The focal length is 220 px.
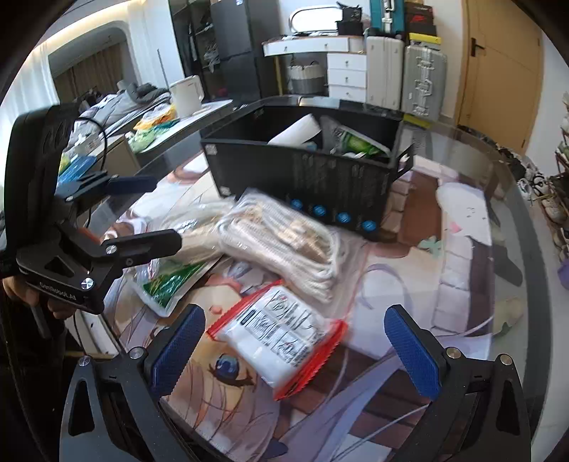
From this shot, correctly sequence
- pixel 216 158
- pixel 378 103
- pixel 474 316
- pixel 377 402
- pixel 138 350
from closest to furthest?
pixel 138 350, pixel 377 402, pixel 474 316, pixel 216 158, pixel 378 103

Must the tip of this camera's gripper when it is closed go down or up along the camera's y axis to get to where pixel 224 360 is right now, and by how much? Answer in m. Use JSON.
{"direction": "down", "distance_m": 0.041}

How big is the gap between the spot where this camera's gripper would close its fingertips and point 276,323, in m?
0.02

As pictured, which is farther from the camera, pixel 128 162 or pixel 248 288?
pixel 128 162

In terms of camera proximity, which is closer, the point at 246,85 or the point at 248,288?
the point at 248,288

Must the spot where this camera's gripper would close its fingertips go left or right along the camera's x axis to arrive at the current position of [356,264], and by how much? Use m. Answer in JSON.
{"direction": "right", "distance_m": 0.047}

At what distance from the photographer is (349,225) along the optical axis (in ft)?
0.58

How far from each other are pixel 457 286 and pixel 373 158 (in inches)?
5.21

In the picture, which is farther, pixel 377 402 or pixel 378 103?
pixel 378 103

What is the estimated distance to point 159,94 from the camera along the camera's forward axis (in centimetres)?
130.9

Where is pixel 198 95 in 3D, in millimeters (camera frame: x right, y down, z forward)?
(-525, -814, 886)

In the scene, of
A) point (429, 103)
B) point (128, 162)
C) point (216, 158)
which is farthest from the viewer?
point (429, 103)

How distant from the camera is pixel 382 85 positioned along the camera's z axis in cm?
132.0

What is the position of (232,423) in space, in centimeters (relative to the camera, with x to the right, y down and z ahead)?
(-4.0, 11.1, 9.9)

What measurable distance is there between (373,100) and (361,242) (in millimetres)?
1902

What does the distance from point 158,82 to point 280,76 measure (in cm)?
206.1

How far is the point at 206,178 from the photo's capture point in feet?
0.88

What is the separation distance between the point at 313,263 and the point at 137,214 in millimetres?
255

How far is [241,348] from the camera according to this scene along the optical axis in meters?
0.11

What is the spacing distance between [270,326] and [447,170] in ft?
1.04

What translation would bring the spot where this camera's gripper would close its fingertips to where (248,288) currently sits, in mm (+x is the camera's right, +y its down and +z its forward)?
(-37, -4, 32)

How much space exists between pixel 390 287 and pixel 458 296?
0.06 m

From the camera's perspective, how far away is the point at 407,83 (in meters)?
1.20

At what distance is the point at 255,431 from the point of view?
96mm

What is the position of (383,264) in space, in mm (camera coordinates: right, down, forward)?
(70, 15, 165)

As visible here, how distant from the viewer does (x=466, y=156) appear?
30.0 centimetres

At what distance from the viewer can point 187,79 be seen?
77.6 cm
